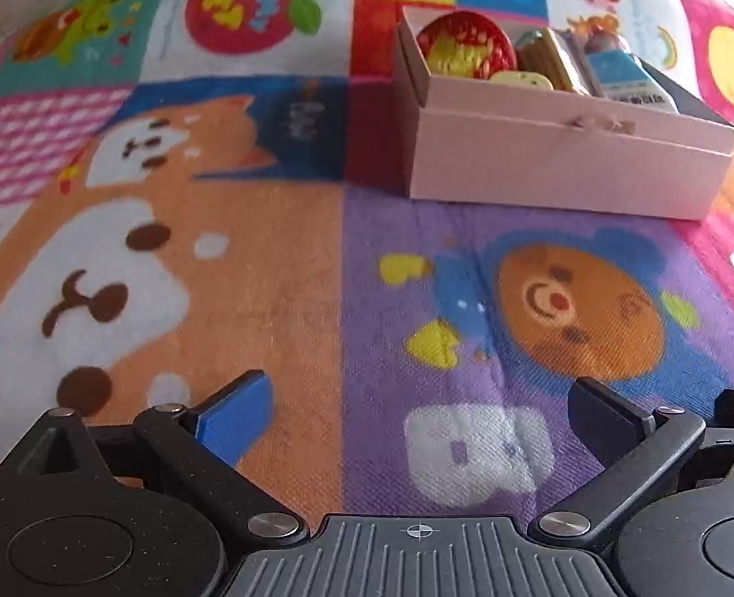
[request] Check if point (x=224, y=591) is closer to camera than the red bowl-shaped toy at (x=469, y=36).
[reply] yes
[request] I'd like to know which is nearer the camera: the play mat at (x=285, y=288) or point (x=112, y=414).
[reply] point (x=112, y=414)
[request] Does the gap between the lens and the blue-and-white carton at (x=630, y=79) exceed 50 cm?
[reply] no
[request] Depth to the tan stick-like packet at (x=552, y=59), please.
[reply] 26.8 cm
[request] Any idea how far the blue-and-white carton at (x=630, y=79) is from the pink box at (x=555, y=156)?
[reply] 9.9 cm
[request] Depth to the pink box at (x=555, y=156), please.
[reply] 23.5 cm
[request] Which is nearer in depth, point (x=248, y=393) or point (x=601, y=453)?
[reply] point (x=601, y=453)
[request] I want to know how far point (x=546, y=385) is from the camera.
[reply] 17.1 cm
